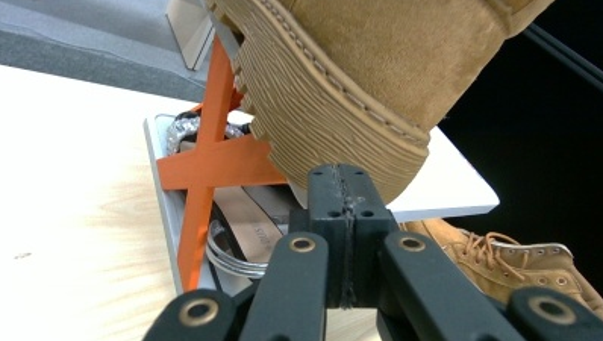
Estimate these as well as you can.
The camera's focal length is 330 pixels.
What is the distance between the point at (228, 106) and the point at (288, 47), measured point to point? (Unit: centimetres) Answer: Roughly 10.5 cm.
Please give distance of the point at (52, 188) from the point at (499, 209). (Unit: centimetres) Answer: Roughly 121.3 cm.
What distance separates the point at (288, 47) from the camera? (Unit: centimetres) Answer: Roughly 14.1 cm.
I need to know: is the point at (540, 111) nearer the camera than the point at (52, 188) is? Write 1 for yes and 0 for no. Answer: 0
Estimate the camera's range to the point at (228, 106). (Unit: centimetres) Answer: Roughly 23.5 cm.
Calculate the distance from the point at (181, 17) to the point at (540, 111). (Unit: centimetres) Answer: Roughly 171.7 cm.
